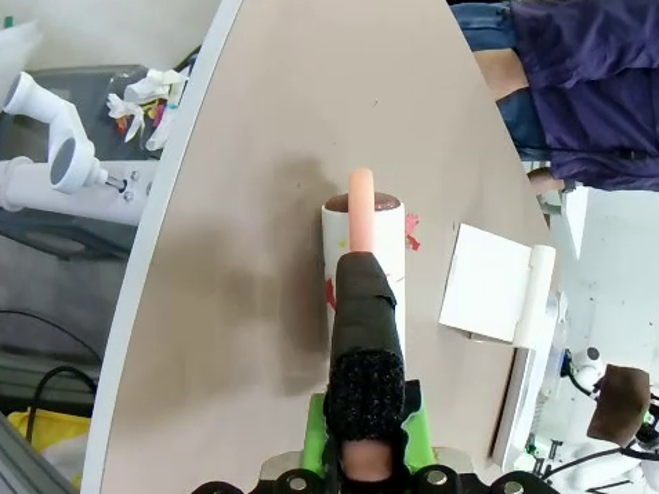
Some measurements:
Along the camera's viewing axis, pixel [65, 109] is 34.0cm out.
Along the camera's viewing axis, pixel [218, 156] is 21.7cm out.
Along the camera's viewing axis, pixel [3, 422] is 48.5cm out.
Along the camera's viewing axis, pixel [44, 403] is 82.3cm out.
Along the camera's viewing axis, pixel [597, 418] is 87.6cm out.
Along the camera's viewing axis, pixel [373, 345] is 12.1cm out.
